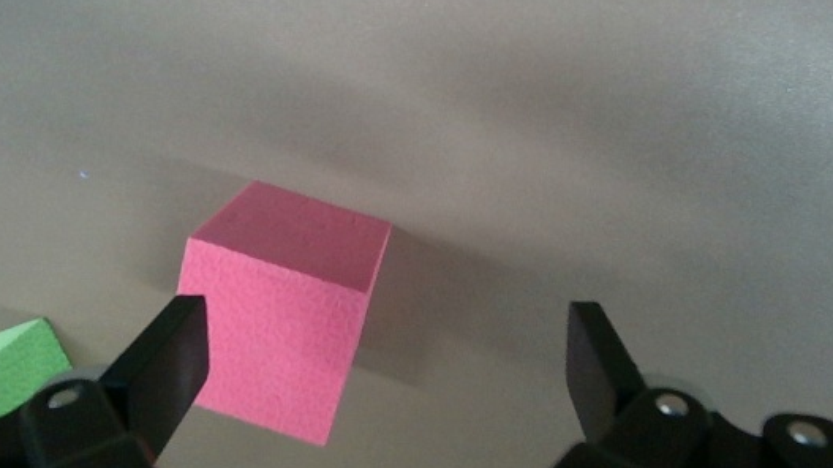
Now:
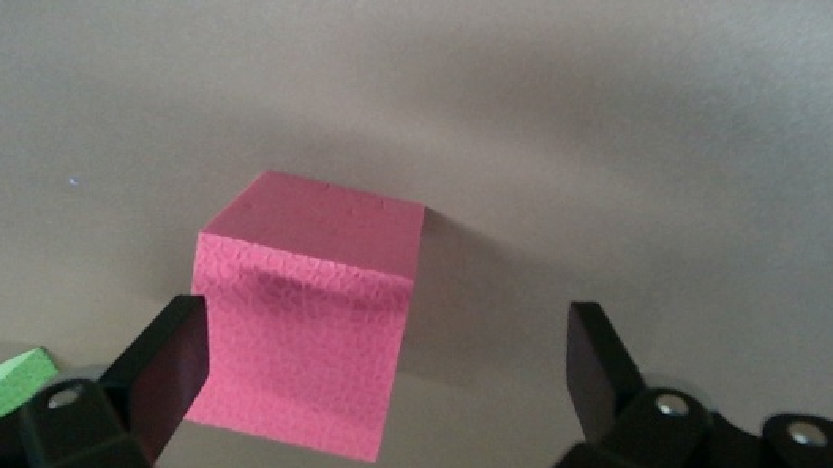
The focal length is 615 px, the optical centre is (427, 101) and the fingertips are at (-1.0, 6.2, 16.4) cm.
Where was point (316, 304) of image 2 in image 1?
[283, 307]
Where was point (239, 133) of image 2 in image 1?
[233, 145]
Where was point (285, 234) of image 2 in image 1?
[262, 244]
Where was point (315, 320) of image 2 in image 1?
[281, 320]
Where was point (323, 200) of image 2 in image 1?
[301, 213]
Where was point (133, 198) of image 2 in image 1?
[135, 194]
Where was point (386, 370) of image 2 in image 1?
[339, 368]
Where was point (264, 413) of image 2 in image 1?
[232, 395]
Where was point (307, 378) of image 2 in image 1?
[270, 369]
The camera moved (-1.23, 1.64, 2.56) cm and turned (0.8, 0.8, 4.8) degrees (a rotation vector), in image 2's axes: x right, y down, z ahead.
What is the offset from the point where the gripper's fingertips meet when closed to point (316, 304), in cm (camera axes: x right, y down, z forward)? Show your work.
In image 1: (283, 307)
Lens distortion: small
Without the rotation = (283, 307) rotated by (-0.8, -0.8, -4.8) degrees = (291, 329)
Parallax in x = 291 - 316 = -25 px
Pixels from centre = 291 - 427 = -136 px
Depth = (focal length × move right - pixels from centre × move ahead) / parallax = (615 × (-1.23) - (-136) × 2.56) / (-25) = (-756.45 - (-348.16)) / (-25) = -408.29 / (-25) = 16.3 cm
Right of the camera = (x - centre x) × depth / focal length = (316 - 427) × 16.3 / 615 = -2.9 cm
Down from the camera = (y - centre y) × depth / focal length = (304 - 101) × 16.3 / 615 = 5.4 cm
From the fingertips = (right, down, depth) - fingertips = (-2.9, 5.4, 16.3) - (-1.0, 6.2, 16.4) = (-1.9, -0.8, -0.1) cm
If I closed now, would that point be between the fingertips? yes
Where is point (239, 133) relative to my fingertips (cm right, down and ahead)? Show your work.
In image 1: (233, 145)
Lens distortion: small
Without the rotation = (233, 145) rotated by (-0.8, -0.8, -4.8) degrees = (228, 170)
Parallax in y = 170 - 133 = 37 px
Pixels from centre = 170 - 101 = 69 px
Depth = (focal length × move down - pixels from centre × move ahead) / parallax = (615 × 1.64 - 69 × 2.56) / 37 = (1008.6 - 176.64) / 37 = 831.96 / 37 = 22.5 cm
Right of the camera = (x - centre x) × depth / focal length = (239 - 427) × 22.5 / 615 = -6.9 cm
Down from the camera = (y - centre y) × depth / focal length = (133 - 101) × 22.5 / 615 = 1.2 cm
From the fingertips = (right, down, depth) - fingertips = (-6.9, 1.2, 22.5) - (-1.0, 6.2, 16.4) = (-5.9, -5.0, 6.1) cm
If I closed now, would that point be between the fingertips? no
